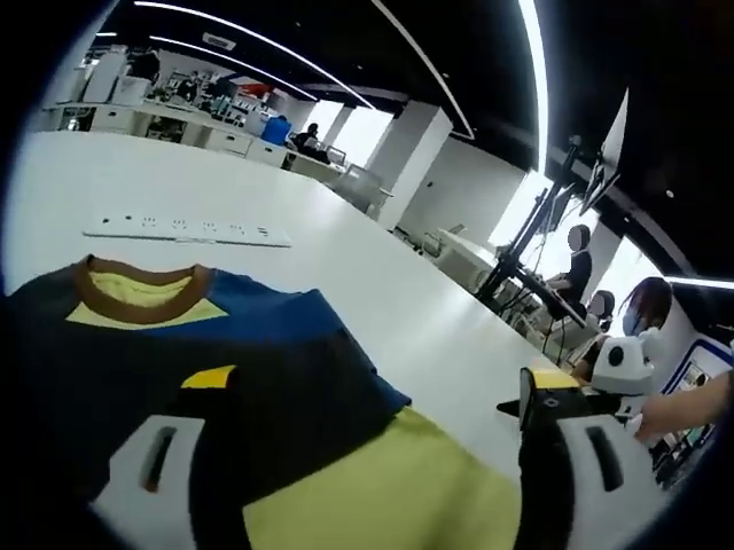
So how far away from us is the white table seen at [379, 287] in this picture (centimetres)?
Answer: 36.6 cm from the camera.
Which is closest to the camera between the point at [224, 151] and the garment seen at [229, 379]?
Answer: That's the garment seen at [229, 379].
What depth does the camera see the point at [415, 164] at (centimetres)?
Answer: The point at [415, 164] sits about 397.1 cm away.
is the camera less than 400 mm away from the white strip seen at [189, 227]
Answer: yes
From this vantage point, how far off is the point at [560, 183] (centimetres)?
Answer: The point at [560, 183] sits about 65.4 cm away.
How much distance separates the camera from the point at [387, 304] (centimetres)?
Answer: 33.0 cm from the camera.
